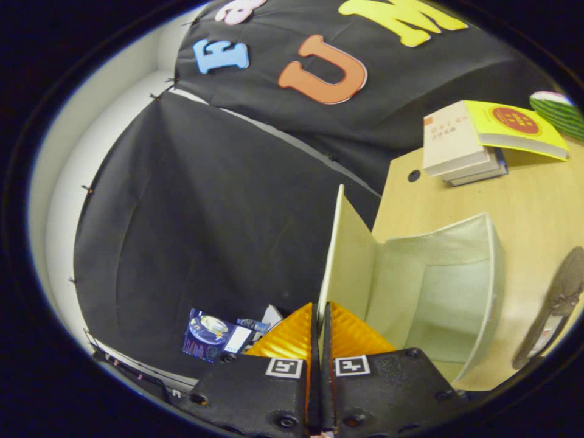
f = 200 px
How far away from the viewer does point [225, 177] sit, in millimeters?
About 894 mm
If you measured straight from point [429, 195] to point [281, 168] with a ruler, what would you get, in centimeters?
About 67.8 cm
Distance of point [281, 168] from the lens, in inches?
About 37.3 in
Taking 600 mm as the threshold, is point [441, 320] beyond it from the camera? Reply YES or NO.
NO
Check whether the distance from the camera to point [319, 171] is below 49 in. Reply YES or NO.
YES
